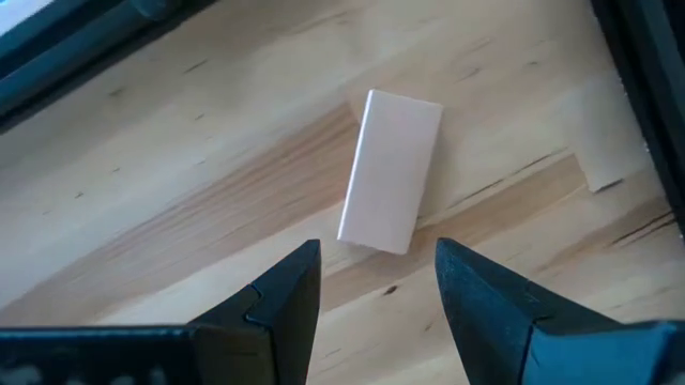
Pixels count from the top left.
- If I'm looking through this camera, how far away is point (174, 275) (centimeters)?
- About 17.4 centimeters.
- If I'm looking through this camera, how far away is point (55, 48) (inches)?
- Estimated at 5.5 inches.
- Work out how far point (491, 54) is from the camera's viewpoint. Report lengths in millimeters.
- Estimated at 148 millimeters.
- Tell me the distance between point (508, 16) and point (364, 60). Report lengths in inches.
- Around 2.5 inches.
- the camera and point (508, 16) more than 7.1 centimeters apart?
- Yes
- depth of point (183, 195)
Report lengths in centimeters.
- 16.7 centimeters, roughly.
